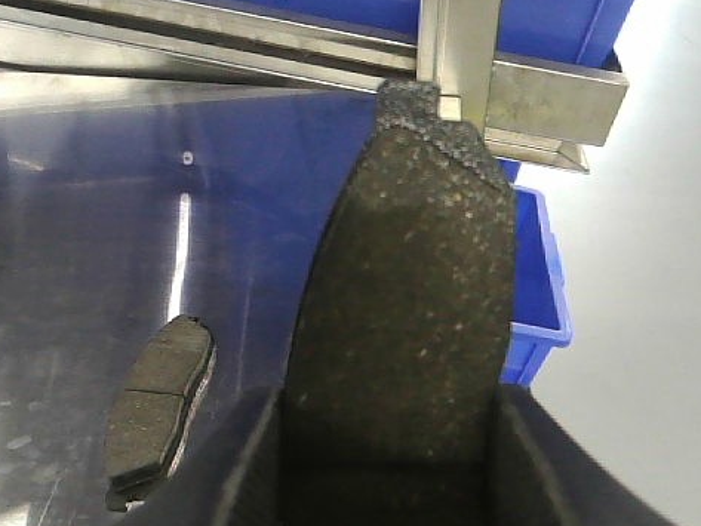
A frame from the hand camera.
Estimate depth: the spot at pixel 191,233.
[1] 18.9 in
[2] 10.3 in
1

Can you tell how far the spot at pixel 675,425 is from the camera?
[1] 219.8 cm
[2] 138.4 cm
2

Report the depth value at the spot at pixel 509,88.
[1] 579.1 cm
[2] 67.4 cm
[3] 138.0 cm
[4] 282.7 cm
2

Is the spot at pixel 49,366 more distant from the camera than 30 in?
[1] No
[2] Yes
1

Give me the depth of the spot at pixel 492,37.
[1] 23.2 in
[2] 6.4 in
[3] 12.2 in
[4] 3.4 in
1

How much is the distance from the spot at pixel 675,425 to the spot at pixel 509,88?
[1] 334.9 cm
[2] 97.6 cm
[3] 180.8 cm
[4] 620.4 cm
2

